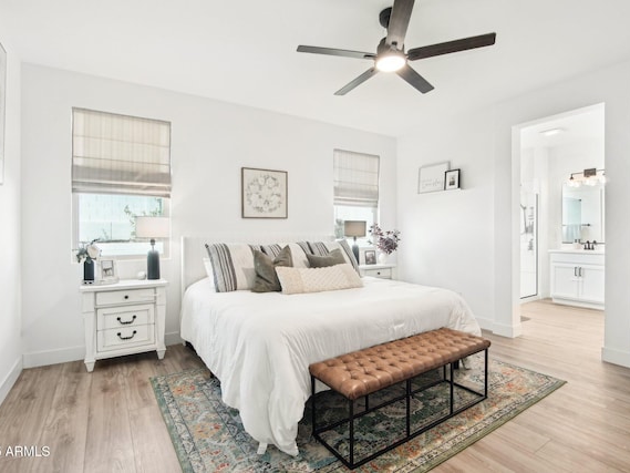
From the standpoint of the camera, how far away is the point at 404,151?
5.43 meters

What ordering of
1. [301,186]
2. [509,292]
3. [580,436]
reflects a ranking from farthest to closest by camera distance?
1. [301,186]
2. [509,292]
3. [580,436]

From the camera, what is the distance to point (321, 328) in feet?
7.06

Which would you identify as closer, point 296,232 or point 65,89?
point 65,89

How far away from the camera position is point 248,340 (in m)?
2.05

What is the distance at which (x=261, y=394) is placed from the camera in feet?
6.27

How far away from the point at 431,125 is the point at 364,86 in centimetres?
172

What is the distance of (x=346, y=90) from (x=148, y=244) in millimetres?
2593

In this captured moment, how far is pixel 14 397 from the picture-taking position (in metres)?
2.60

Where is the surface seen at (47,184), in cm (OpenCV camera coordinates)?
(-248, -48, 328)

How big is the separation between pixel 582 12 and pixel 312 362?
2996 mm

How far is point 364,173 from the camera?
5.30 meters

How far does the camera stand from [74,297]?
3370 millimetres

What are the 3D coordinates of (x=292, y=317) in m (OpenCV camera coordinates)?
(-0.14, 0.51, 2.17)

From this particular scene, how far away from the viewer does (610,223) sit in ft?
10.4

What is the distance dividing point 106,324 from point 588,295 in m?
6.59

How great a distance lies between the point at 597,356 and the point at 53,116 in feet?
18.6

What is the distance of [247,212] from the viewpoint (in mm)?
4232

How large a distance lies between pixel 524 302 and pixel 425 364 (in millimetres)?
4764

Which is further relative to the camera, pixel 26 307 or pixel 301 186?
pixel 301 186

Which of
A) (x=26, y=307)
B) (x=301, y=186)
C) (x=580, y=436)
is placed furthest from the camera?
(x=301, y=186)

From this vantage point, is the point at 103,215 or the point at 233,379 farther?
the point at 103,215

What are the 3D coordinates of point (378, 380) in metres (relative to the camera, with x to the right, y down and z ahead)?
(0.34, 0.78, 1.86)
